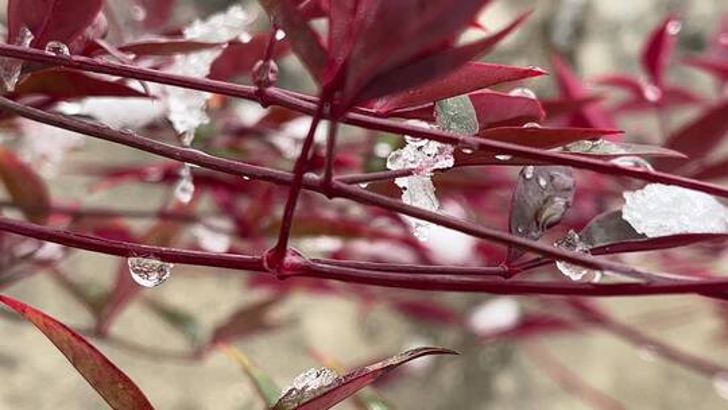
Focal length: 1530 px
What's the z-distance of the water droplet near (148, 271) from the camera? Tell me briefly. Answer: Relative to the camera, the water droplet near (148, 271) sits at a depth of 18 centimetres.
